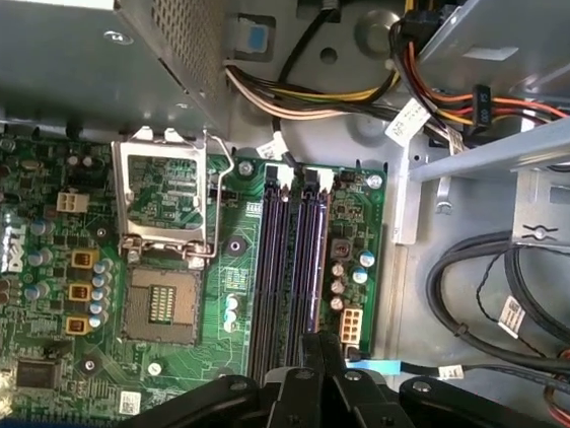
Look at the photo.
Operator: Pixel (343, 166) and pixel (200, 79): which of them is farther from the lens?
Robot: pixel (343, 166)
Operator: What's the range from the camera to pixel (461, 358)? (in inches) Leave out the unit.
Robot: 9.5
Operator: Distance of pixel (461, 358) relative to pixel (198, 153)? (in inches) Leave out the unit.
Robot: 7.7
